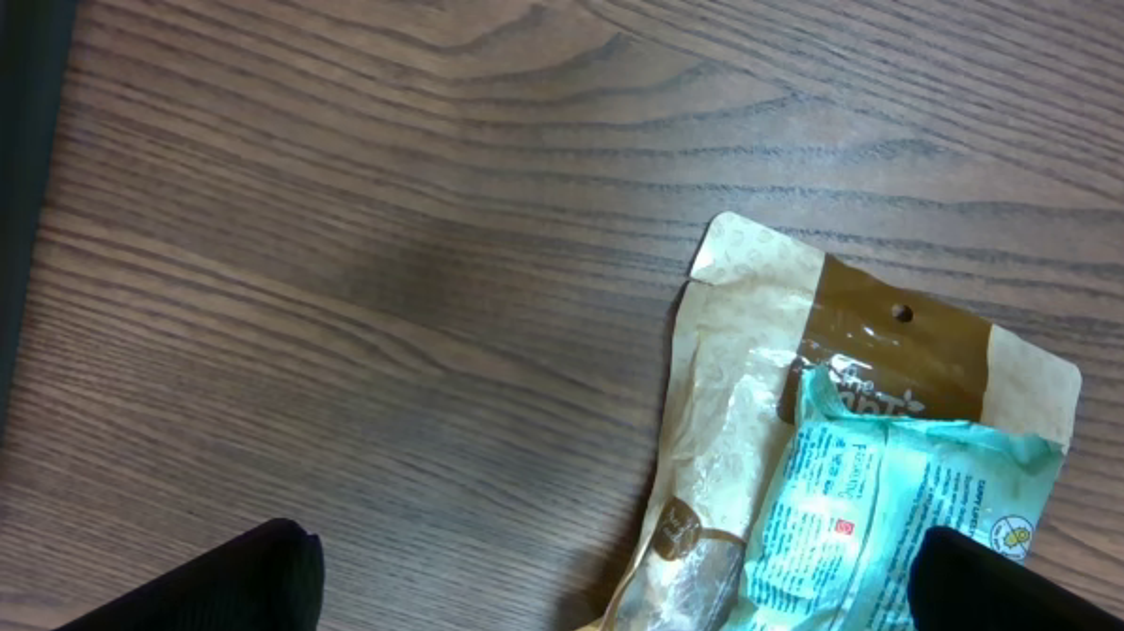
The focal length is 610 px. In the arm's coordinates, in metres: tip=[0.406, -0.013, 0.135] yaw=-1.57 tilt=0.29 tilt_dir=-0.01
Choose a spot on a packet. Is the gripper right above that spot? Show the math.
Packet: at (784, 311)
Spot straight below the gripper: (602, 366)
Offset right in the picture ≈ 0.063 m
Offset up in the picture ≈ 0.024 m
Picture right, in the arm's axes = (cos(yaw), sin(yaw)) = (cos(-1.57), sin(-1.57)) = (0.001, -1.000)
Picture up, in the arm's axes = (-sin(yaw), cos(yaw)) = (1.000, 0.001)
Move = offset right · picture right + offset up · picture up = 0.063 · (0.001, -1.000) + 0.024 · (1.000, 0.001) = (0.024, -0.063) m
New position = tip + move = (0.406, -0.013) + (0.024, -0.063) = (0.430, -0.076) m
Distance to move = √(0.024² + (-0.063)²) = 0.067 m
Lined up (within 0.02 m)? 0.067 ≥ 0.02, so no
